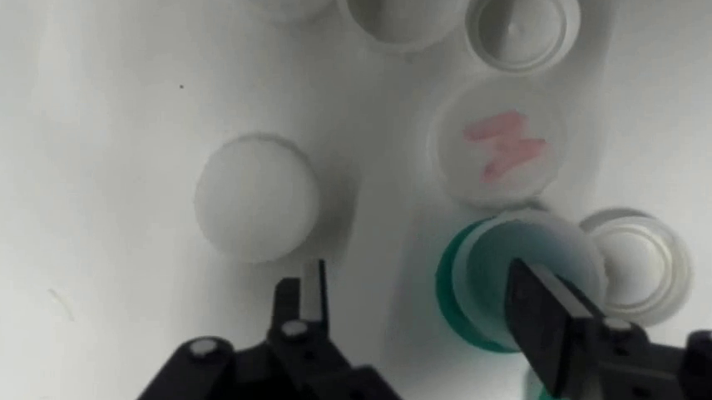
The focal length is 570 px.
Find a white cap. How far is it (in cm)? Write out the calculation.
Position in the image: (498, 135)
Opposite edges: (432, 162), (563, 122)
Size in pixels = √((563 − 432)² + (162 − 122)²) = 137 px
Real size ≈ 4.0 cm
Distance from the camera = focal length × real size ÷ size in pixels = 570 × 4.0 ÷ 137 = 16.6 cm
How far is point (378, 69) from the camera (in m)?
0.181
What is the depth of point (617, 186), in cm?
17.3
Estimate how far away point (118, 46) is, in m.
0.192
